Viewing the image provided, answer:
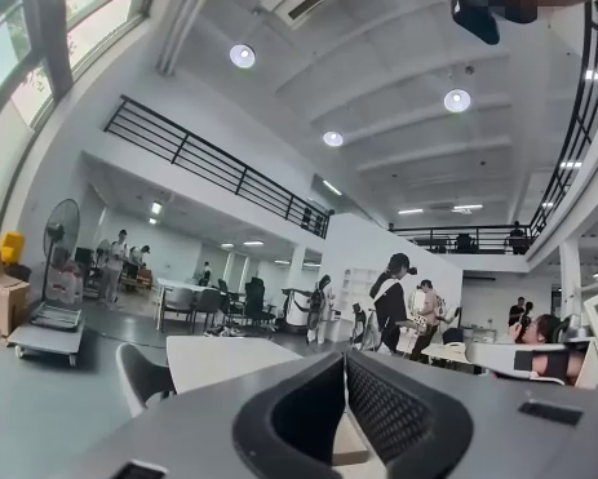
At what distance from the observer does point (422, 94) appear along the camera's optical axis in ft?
11.554

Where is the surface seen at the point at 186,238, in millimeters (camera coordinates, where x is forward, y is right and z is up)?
(7022, -4178, 82)

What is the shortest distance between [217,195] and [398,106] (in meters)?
4.936

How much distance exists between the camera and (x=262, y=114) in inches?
191.28

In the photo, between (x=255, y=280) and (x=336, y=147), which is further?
(x=336, y=147)

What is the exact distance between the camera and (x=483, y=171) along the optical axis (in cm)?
436.4

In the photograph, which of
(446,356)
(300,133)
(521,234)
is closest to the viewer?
(446,356)

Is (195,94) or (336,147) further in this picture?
(336,147)

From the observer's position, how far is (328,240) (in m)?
5.819

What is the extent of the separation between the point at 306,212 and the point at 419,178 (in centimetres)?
427.0

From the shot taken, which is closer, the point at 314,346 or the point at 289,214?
the point at 314,346

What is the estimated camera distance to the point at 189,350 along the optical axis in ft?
2.694

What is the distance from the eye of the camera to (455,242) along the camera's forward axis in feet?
14.998

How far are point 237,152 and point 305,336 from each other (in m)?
4.615

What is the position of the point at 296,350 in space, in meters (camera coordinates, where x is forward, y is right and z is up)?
(3.199, -0.110, -1.979)

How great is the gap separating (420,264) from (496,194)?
5194 millimetres

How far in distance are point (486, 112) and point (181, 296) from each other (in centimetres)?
752.4

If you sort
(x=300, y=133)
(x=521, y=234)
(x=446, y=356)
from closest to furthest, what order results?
(x=446, y=356), (x=521, y=234), (x=300, y=133)

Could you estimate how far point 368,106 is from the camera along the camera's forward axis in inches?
176.78

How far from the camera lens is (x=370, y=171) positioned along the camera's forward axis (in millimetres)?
6689

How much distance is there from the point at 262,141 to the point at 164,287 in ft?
13.335

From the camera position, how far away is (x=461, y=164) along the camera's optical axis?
15.202 feet

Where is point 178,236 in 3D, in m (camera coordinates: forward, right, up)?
(6.825, -4.381, 0.131)
